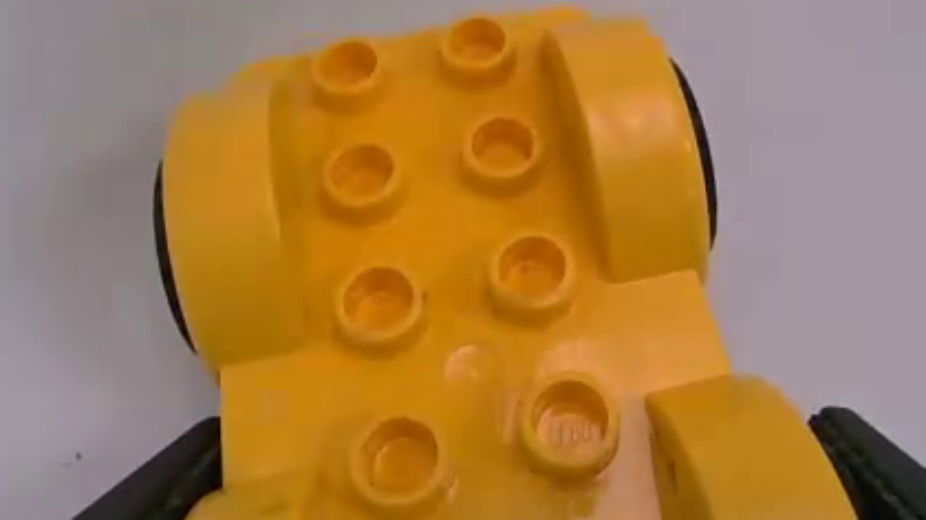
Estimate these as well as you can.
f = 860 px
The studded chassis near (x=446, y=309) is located two centimetres from the end effector's fingertips.
